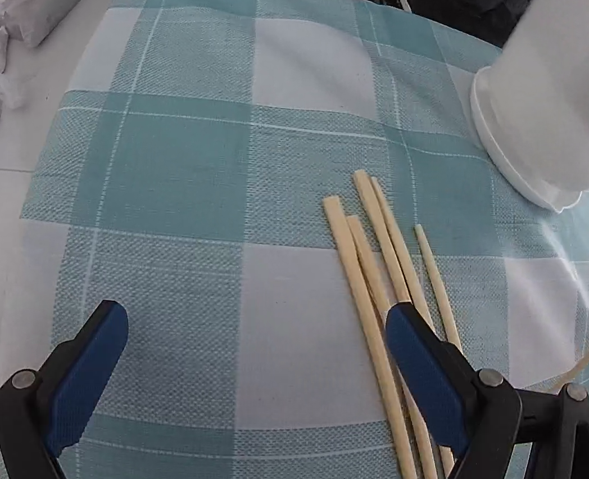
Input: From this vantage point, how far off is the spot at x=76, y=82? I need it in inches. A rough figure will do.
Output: 5
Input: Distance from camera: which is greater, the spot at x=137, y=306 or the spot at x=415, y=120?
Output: spot at x=415, y=120
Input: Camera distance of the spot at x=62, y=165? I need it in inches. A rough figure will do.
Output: 5
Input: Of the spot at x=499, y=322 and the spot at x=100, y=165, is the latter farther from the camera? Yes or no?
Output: no
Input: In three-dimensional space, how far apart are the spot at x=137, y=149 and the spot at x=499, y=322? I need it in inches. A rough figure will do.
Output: 8
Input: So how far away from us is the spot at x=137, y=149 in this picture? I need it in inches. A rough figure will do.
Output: 5
